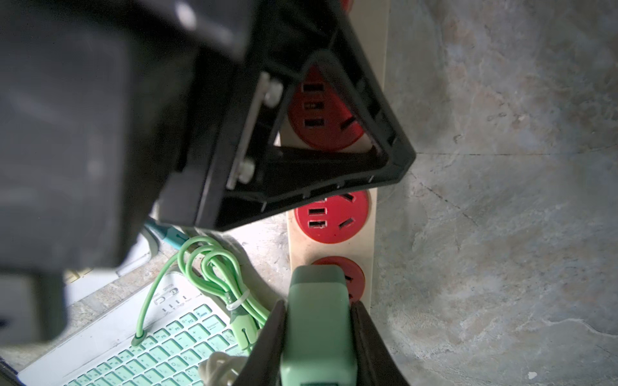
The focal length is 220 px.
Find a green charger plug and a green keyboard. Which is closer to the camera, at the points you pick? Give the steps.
Green charger plug: pixel (318, 357), depth ≈ 7.0 cm
Green keyboard: pixel (162, 362), depth ≈ 19.7 cm
Compare the depths: 7.0 < 19.7
Closer: green charger plug
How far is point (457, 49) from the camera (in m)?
0.111
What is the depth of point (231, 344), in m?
0.184
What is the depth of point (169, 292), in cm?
16.8
